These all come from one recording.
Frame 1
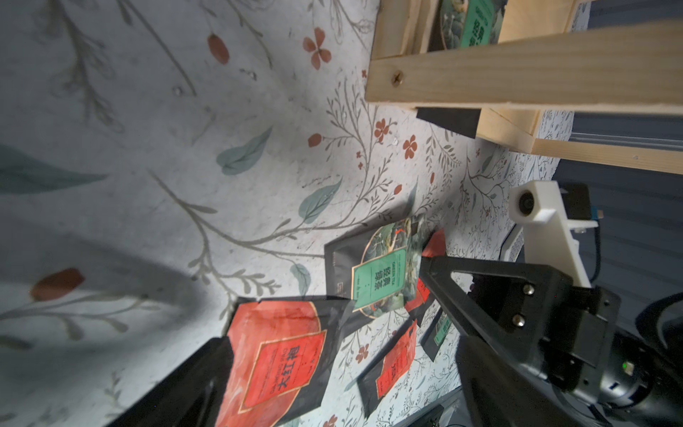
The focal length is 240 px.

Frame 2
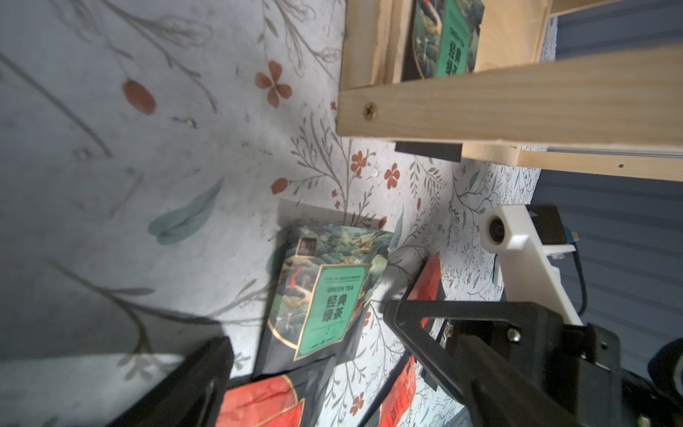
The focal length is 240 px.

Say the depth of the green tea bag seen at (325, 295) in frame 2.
4.8 inches
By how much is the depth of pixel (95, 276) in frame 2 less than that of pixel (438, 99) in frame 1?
1.5 inches
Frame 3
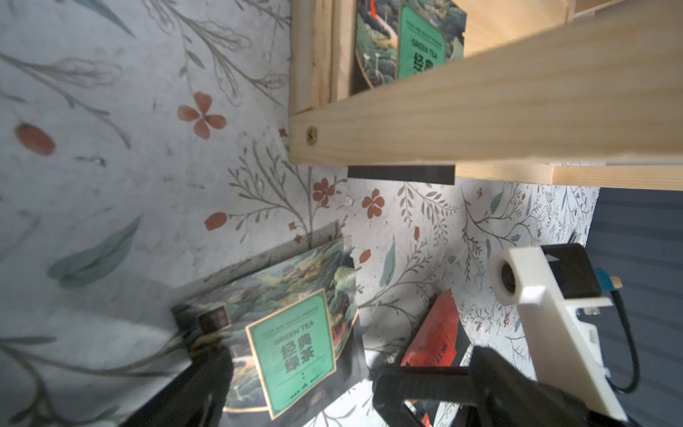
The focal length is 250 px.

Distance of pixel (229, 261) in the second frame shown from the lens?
3.6 inches
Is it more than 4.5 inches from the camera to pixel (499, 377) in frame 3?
no
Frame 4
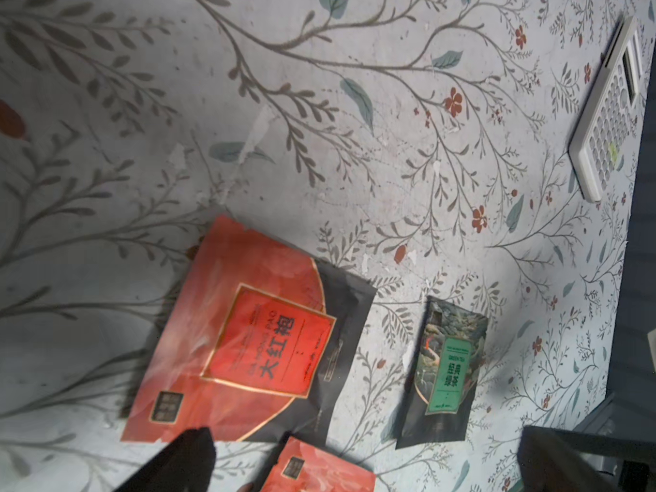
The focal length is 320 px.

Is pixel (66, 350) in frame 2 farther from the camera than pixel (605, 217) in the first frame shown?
no
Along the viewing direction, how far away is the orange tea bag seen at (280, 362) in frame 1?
5.6 inches
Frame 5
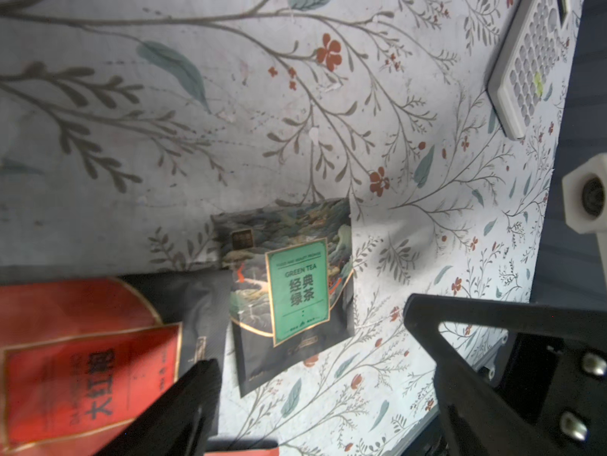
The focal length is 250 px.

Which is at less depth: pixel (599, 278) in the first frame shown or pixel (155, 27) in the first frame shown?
pixel (155, 27) in the first frame shown
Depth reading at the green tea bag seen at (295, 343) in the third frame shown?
5.0 inches
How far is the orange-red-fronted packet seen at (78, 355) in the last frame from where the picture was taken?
3.8 inches
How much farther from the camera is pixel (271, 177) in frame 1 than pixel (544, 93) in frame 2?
1.8 inches
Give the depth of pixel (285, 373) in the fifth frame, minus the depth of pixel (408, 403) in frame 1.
-7.7 inches
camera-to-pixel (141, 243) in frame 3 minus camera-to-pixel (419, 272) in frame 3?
-3.9 inches
